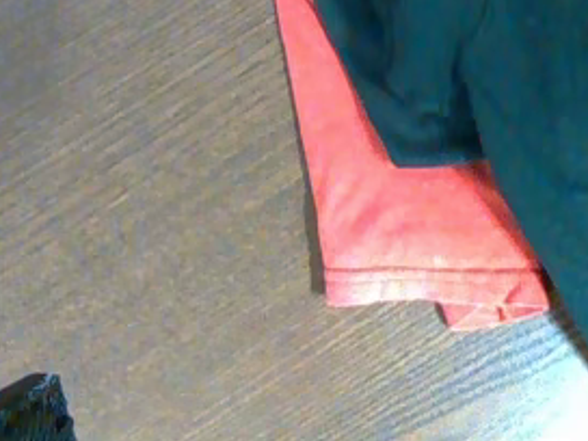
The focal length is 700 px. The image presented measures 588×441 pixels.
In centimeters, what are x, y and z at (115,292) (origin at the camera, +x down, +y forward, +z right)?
(3.0, 32.0, -7.5)

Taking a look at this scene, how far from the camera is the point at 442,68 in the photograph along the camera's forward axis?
0.890ft

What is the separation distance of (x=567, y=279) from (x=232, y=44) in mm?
178

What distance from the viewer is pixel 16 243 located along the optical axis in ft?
1.064

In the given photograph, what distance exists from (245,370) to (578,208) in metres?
0.157

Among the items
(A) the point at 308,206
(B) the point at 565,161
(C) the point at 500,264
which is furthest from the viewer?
(A) the point at 308,206

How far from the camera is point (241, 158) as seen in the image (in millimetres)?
315

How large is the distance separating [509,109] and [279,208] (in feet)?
0.355

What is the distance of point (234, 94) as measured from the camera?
0.316m

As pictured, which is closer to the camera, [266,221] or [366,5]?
[366,5]

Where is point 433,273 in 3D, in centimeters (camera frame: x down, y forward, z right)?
(2.2, 29.7, 6.0)

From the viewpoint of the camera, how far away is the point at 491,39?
267 mm

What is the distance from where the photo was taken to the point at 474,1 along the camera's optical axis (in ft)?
0.866

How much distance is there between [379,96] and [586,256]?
109mm

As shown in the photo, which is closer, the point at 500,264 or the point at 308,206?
the point at 500,264

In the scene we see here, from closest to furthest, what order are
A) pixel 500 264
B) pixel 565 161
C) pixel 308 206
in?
pixel 565 161, pixel 500 264, pixel 308 206

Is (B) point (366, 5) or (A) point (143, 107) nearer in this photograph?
(B) point (366, 5)

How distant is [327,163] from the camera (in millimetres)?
304

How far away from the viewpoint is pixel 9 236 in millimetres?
325

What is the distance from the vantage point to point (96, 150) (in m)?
0.321

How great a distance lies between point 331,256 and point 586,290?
10.8 centimetres

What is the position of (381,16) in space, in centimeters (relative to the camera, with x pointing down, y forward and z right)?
(-8.6, 28.8, 3.7)

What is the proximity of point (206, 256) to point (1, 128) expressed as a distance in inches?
4.19
